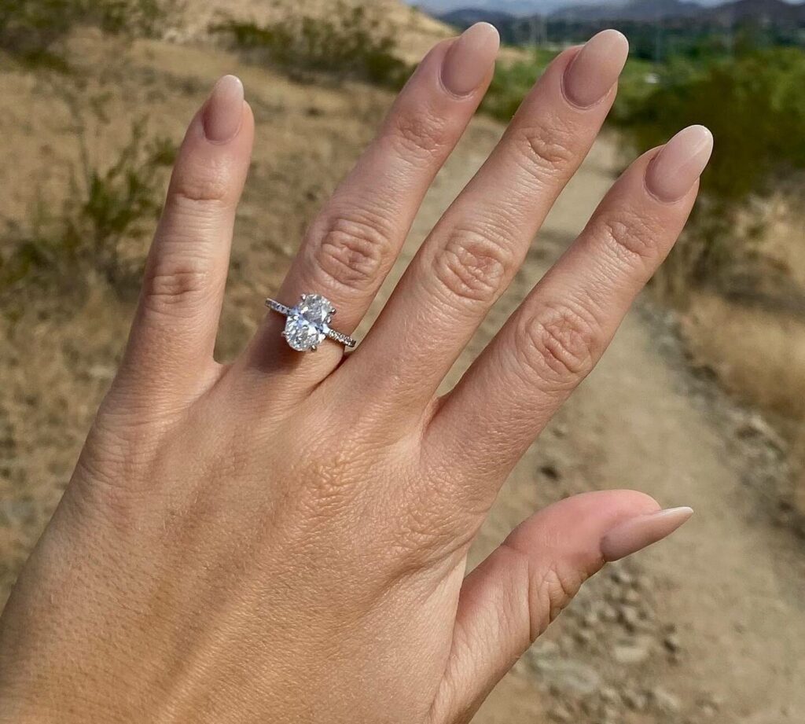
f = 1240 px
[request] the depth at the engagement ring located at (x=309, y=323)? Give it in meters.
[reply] 0.246 meters
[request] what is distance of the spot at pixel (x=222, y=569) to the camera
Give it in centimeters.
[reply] 24.0 centimeters
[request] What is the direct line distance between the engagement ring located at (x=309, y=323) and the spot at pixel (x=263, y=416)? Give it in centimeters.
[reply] 2.1 centimeters
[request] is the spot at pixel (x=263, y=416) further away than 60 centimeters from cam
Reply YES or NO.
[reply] NO
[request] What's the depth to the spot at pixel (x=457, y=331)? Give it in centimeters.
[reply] 25.4 centimeters
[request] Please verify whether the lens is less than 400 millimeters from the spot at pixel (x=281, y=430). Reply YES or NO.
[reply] YES
